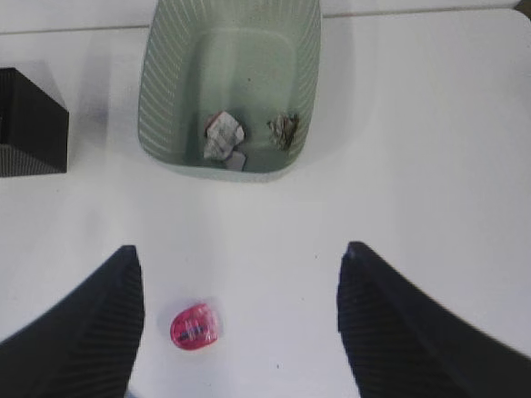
### At what distance from the camera does the white printed wad near (224, 137) appear?
[a] 3.5 in [b] 17.5 in [c] 10.2 in [d] 5.9 in
[b]

### Tell the distance of the fingers tips to the smaller grey-brown wad near (284, 130).
[a] 13.6 in [b] 8.0 in
[a]

### The white printed wad near (224, 137), left or right of the fingertips, and how much?
0.3 in to the left

